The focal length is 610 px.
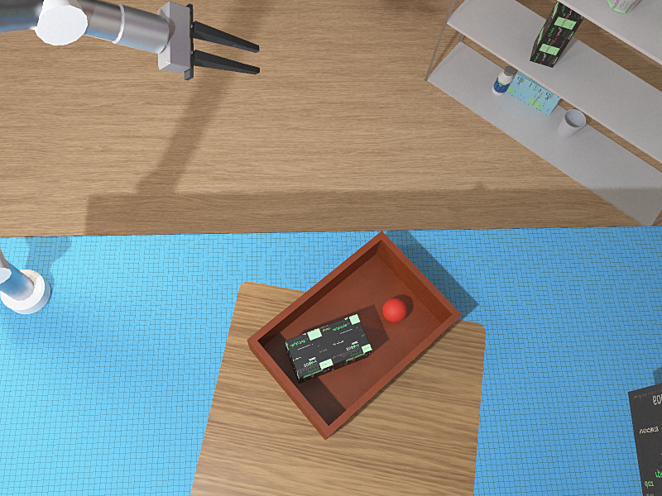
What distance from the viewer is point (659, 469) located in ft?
2.79

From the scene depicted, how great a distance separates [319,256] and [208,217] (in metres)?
0.76

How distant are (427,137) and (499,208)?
32.1cm

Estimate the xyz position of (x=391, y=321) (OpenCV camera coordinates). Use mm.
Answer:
(106, 130, 1062)

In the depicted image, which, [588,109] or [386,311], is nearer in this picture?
[386,311]

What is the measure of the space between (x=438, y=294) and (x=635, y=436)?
14.31 inches

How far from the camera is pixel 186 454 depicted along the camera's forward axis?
0.98 meters

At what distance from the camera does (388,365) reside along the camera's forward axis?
1.05 meters

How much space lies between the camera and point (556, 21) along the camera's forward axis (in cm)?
157.4

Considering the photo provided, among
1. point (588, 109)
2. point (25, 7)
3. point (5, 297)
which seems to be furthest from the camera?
point (588, 109)

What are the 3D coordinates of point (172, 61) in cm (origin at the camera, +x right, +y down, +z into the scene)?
(-19.5, -23.0, 74.8)

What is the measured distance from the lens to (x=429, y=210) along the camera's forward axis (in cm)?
184.7

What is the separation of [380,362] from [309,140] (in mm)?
1021

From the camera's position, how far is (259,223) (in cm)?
179.6

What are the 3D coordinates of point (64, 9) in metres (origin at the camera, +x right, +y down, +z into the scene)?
(-0.284, -0.254, 0.646)

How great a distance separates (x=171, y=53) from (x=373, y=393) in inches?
22.90

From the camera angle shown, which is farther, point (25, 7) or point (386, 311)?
point (386, 311)

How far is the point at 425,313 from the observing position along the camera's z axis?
3.585 ft

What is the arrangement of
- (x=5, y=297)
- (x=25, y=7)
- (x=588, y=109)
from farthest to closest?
1. (x=588, y=109)
2. (x=5, y=297)
3. (x=25, y=7)

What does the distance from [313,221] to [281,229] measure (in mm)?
97

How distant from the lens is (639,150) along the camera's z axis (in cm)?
197.3

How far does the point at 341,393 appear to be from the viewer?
103.3cm
